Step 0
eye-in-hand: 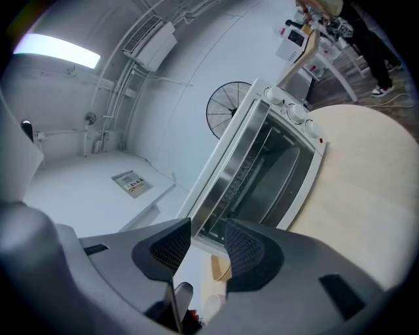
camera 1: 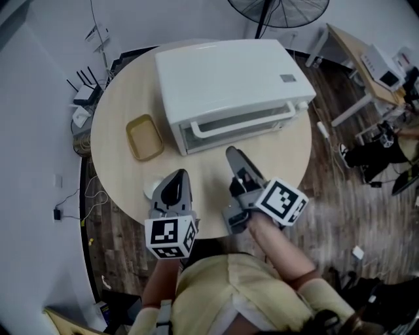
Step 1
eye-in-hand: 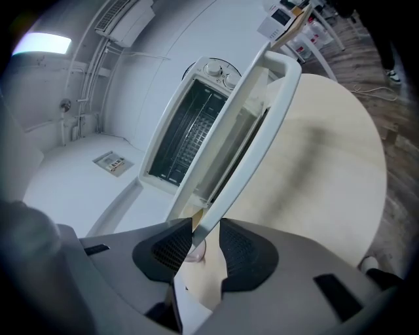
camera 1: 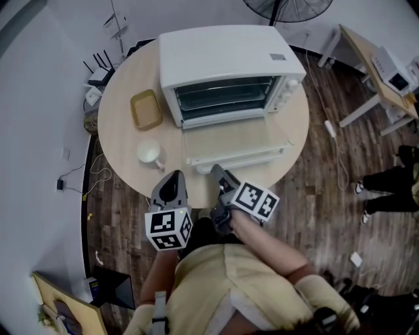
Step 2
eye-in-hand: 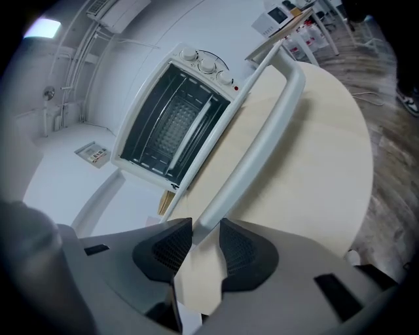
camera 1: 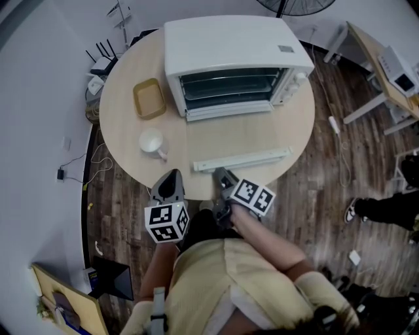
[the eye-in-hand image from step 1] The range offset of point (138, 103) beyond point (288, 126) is 1.22 metres.
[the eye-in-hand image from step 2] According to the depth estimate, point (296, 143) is 0.10 metres from the camera.
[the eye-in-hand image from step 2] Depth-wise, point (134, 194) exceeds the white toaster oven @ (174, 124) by 0.67 metres.
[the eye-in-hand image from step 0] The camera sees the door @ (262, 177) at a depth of 0.34 metres.
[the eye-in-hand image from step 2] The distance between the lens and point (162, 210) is 0.35 metres.
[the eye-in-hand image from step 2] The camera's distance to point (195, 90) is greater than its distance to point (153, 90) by 0.08 metres.
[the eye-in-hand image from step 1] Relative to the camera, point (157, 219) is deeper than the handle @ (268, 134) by 1.00 metres.
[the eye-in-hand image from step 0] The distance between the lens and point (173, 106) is 1.60 metres.
